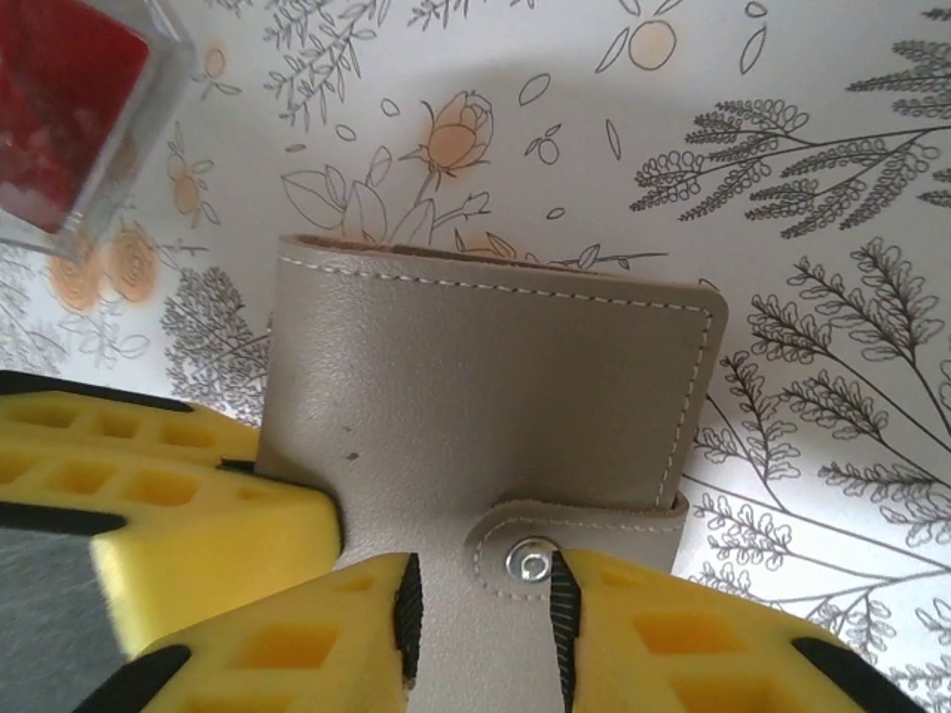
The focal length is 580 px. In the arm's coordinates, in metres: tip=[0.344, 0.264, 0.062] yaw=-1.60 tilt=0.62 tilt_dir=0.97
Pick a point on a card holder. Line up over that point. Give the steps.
Card holder: at (491, 386)
Going straight down, the gripper lands at: (518, 550)
Error right in the image ~ -0.004 m
Error up in the image ~ 0.030 m
Image right, in the arm's axes = (cos(yaw), sin(yaw)) = (cos(-1.60), sin(-1.60)) = (-0.029, -1.000)
Image up, in the arm's axes = (-sin(yaw), cos(yaw)) = (1.000, -0.029)
Move = error right * image right + error up * image up = -0.004 * (-0.029, -1.000) + 0.030 * (1.000, -0.029) = (0.030, 0.003) m
Target = tip + move = (0.344, 0.264) + (0.030, 0.003) = (0.374, 0.267) m
Length of the move = sqrt(0.030**2 + 0.003**2) = 0.030 m
Already lined up (within 0.02 m)? 0.030 >= 0.02, so no
